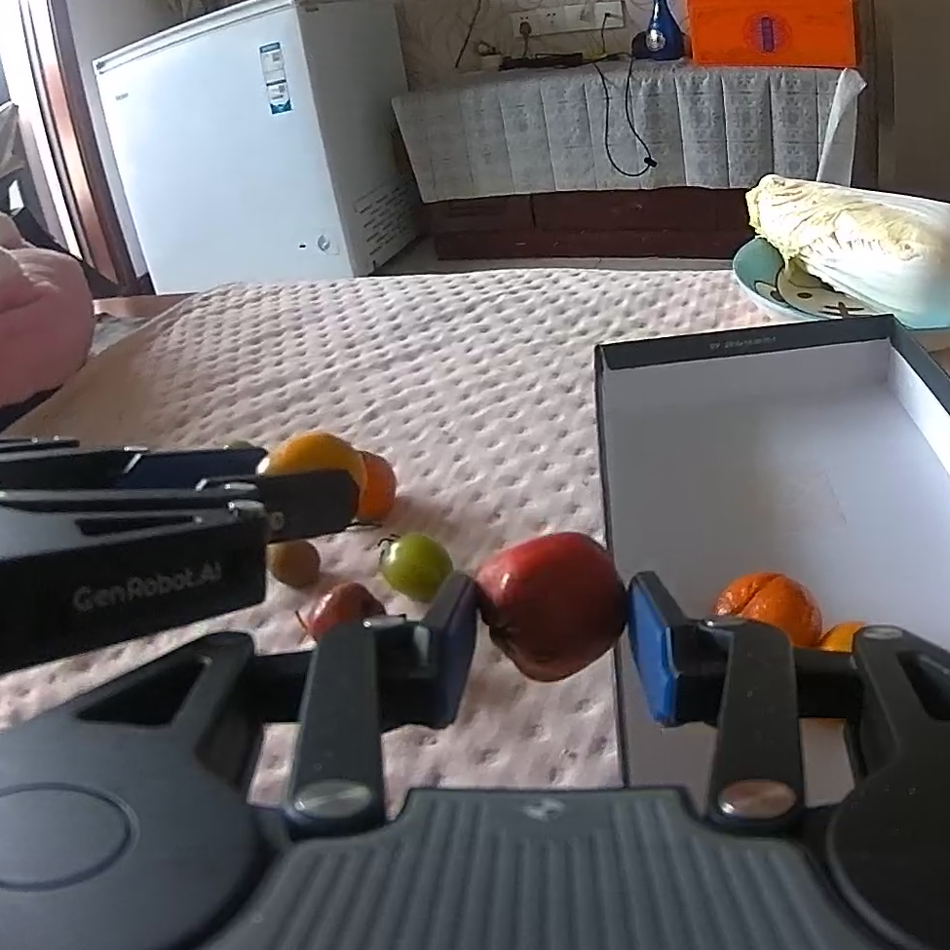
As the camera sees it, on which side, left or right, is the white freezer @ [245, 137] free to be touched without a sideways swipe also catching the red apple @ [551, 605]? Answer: left
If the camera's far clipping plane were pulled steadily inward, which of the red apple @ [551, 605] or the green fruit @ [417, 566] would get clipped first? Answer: the green fruit
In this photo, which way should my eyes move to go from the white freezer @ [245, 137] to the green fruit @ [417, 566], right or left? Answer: right
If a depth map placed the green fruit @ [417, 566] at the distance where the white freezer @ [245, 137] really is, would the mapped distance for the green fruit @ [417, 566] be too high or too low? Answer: too high
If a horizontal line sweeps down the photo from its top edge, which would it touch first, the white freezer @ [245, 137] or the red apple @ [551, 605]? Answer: the white freezer
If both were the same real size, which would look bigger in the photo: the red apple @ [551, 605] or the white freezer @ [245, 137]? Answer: the red apple
